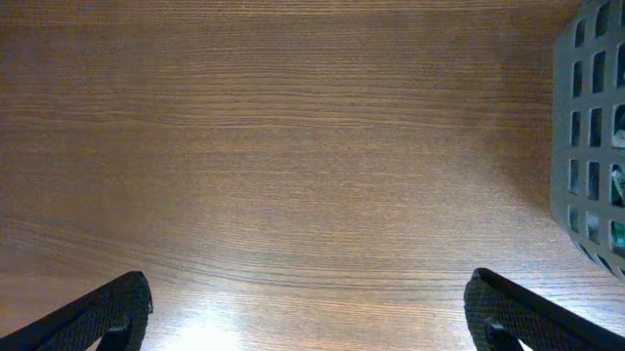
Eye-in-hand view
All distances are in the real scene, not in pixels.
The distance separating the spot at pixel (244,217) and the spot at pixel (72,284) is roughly 8.8 in.
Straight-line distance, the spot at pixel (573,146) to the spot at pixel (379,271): 7.5 in.
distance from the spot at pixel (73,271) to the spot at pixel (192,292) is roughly 5.7 in
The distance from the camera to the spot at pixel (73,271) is 14.1 in.
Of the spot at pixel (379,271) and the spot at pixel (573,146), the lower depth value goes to the spot at pixel (573,146).
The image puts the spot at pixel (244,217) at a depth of 12.8 in.
